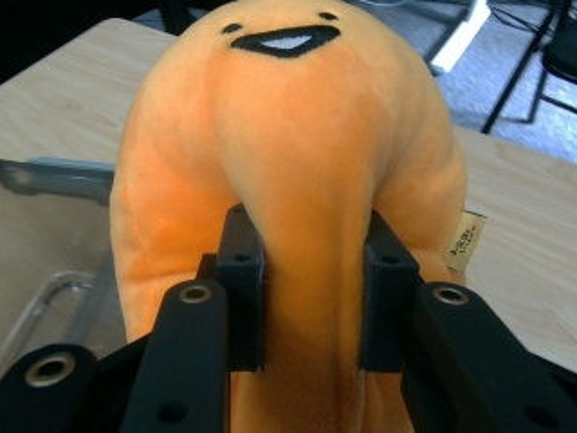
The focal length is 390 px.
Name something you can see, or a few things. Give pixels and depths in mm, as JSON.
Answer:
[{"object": "orange plush toy", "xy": [285, 170], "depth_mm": 80}]

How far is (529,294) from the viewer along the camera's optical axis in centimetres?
32.5

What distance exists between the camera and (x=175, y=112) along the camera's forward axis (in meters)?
0.090

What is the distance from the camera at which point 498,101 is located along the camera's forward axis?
96.1cm

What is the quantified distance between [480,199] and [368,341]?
34.7 centimetres

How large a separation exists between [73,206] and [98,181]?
0.159ft

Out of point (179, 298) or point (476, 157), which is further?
point (476, 157)

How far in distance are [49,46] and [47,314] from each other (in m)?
0.911

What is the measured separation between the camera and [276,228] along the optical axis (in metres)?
0.082

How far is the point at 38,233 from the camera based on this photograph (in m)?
0.316

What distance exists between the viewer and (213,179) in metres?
0.093

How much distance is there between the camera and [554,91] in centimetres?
129.5

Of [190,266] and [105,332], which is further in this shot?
[105,332]

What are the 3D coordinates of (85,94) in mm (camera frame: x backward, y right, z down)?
(-519, -279, -168)

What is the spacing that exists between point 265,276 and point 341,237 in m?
0.018

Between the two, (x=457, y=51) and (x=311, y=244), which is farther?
(x=457, y=51)

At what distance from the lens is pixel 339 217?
0.082m

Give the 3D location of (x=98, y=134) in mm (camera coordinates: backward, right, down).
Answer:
(-469, -236, -102)
